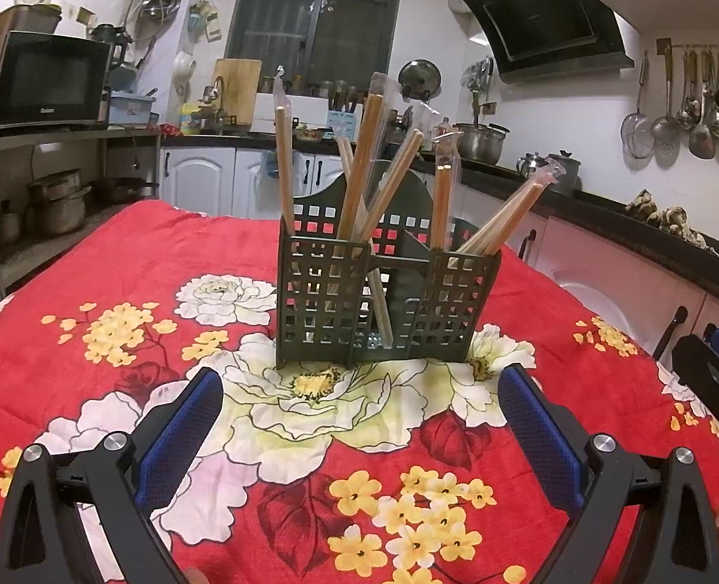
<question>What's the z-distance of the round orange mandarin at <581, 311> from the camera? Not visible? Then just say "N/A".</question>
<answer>N/A</answer>
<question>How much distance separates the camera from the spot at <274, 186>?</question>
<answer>1.65 meters</answer>
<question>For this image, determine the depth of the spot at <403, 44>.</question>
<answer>1.88 meters</answer>
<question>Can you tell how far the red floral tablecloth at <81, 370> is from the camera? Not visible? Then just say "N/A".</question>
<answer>0.19 meters</answer>
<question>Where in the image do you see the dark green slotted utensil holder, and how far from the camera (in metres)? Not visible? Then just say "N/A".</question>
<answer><384, 298>, 0.27 meters</answer>
